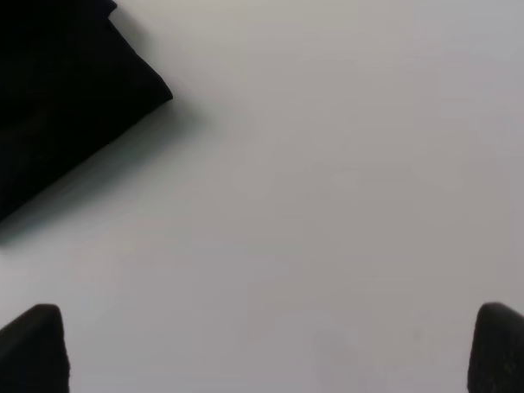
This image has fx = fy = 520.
| sideways and up-down TCP shift to the clothes at [40, 90] | 129 mm to the left, 8 mm up. |
| jaw tips to the clothes at [40, 90] forward along the approach axis | 221 mm. |
